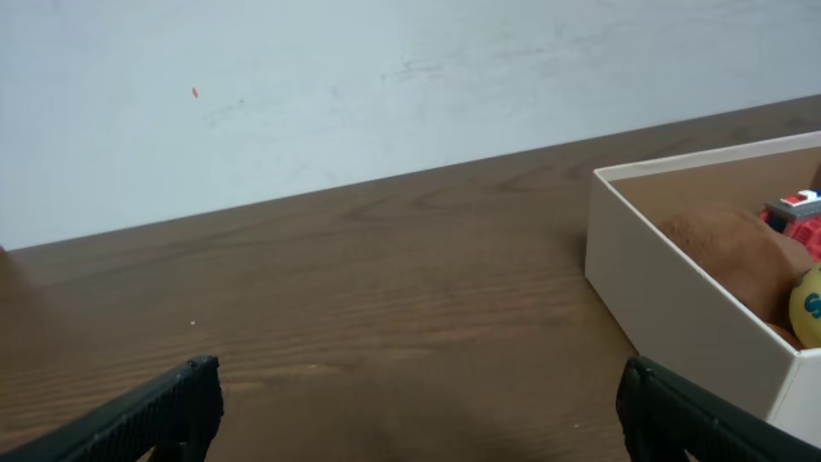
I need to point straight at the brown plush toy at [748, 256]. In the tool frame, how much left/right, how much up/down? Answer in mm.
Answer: You'd move 195 millimetres to the right and 46 millimetres down.
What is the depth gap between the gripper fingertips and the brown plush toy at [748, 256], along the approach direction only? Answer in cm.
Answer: Around 13.9 centimetres to go.
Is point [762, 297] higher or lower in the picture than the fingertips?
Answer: Point [762, 297] is higher in the picture.
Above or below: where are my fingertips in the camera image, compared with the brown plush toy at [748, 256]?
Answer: In the camera image, the fingertips are below the brown plush toy at [748, 256].
